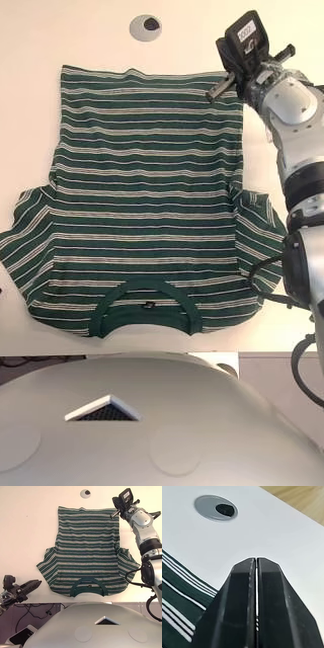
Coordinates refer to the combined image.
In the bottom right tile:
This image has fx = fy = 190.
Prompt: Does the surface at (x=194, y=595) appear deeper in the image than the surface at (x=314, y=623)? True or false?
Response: True.

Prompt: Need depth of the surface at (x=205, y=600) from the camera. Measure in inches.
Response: 6.2 inches.

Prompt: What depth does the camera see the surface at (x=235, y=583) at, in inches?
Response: 2.8 inches.

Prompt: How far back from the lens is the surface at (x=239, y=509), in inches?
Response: 10.4 inches.

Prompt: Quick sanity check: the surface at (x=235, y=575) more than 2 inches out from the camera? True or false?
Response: True.

